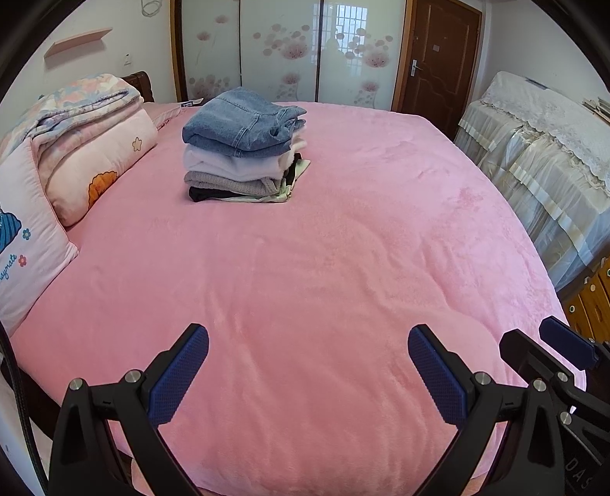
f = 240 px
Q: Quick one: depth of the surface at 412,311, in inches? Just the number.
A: 13.9
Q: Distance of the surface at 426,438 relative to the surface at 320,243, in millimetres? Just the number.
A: 384
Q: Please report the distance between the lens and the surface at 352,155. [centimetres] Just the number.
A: 75.6
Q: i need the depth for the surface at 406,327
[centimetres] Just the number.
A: 33.3
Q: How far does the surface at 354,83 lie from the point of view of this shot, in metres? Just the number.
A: 1.691
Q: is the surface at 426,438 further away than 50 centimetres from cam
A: No.
